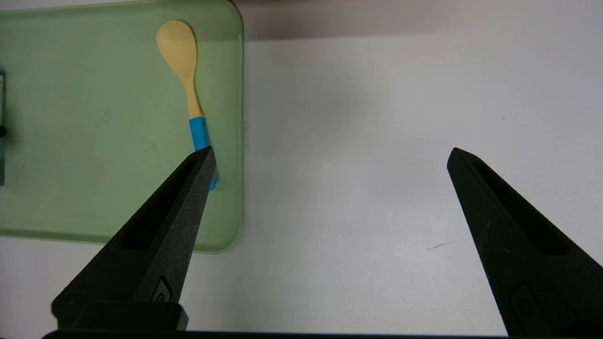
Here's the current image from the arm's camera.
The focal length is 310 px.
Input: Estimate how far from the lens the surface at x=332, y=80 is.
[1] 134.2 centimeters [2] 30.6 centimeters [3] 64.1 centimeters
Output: 2
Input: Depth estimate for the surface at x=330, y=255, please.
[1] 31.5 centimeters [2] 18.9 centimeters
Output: 1
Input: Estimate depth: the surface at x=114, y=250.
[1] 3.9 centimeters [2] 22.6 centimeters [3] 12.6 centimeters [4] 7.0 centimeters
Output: 4
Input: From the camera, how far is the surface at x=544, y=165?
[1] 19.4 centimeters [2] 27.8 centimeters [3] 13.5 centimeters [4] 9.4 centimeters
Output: 2
